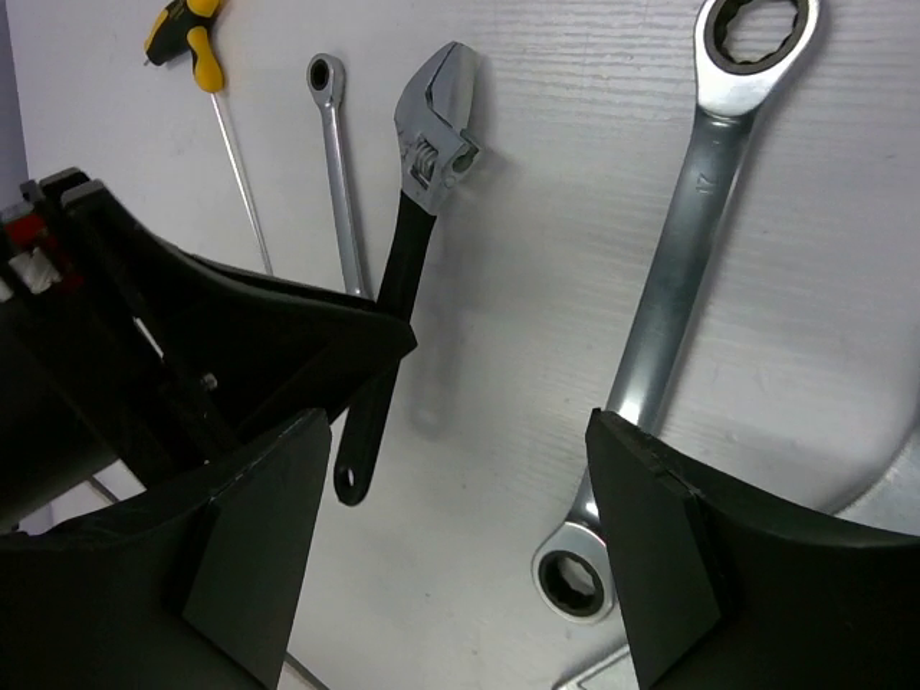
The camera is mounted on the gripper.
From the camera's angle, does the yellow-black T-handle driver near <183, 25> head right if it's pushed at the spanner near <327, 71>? yes
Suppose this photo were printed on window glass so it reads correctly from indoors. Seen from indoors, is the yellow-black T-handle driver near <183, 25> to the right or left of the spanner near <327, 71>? left
